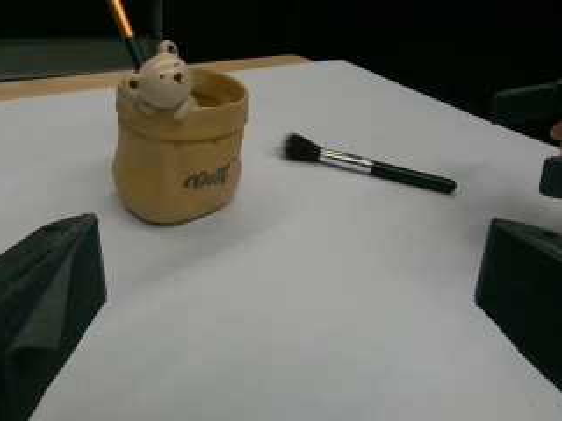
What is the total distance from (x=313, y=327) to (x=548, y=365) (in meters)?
0.131

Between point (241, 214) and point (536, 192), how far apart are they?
29.3cm

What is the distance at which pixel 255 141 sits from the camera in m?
0.355

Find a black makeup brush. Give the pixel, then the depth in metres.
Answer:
[366, 164], 0.335 metres

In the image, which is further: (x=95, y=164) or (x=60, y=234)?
(x=95, y=164)

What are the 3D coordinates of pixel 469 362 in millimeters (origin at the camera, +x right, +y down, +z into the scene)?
(95, 77, 200)

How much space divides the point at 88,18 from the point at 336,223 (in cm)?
160.8

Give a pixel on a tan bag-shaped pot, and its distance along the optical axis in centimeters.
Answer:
(180,153), 20.9 centimeters

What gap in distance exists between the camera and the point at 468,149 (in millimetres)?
431

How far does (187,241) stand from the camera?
23.0 cm

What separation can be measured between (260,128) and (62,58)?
145.3 cm

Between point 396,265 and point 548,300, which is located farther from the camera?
point 396,265

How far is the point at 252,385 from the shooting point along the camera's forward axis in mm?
165

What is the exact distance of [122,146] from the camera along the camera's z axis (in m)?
0.222

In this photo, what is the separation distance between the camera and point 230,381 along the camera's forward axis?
16.5 cm

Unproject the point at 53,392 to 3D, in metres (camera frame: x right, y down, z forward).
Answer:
(-0.091, 0.073, 0.144)

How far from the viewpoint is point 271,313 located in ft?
0.653

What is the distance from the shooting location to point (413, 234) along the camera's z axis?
0.283m

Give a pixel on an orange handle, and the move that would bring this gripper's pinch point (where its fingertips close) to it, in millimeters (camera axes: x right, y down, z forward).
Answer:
(125, 30), offset (-92, -114, 103)

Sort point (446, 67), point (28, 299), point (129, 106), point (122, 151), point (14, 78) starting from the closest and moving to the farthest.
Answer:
point (28, 299), point (129, 106), point (122, 151), point (446, 67), point (14, 78)
